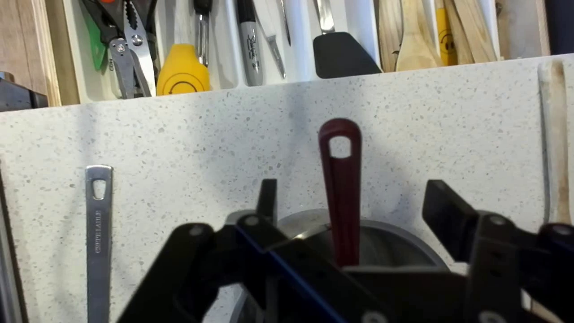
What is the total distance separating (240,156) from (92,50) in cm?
25.8

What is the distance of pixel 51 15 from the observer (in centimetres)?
36.5

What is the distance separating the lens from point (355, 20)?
1.548 feet

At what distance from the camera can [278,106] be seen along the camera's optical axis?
1.020 feet

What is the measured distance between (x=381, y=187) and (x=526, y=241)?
216 millimetres

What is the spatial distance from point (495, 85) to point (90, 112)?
0.398 metres

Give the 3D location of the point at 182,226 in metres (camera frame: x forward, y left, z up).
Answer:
(0.115, 0.037, -0.022)

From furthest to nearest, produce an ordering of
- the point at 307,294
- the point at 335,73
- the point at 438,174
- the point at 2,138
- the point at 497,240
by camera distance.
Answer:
the point at 335,73 → the point at 438,174 → the point at 2,138 → the point at 497,240 → the point at 307,294

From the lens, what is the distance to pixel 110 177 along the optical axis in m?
0.286

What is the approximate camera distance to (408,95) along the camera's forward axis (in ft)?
1.095

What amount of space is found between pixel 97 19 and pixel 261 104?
245 millimetres

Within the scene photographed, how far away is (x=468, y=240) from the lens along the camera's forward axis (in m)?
0.128

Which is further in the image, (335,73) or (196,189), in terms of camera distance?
(335,73)

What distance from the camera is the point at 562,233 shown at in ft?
0.366

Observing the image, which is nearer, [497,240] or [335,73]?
[497,240]

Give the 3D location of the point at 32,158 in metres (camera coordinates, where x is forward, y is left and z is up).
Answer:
(0.275, 0.215, 0.004)

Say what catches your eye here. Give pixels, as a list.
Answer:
- long dark red handle (344, 198)

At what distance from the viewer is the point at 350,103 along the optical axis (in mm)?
323
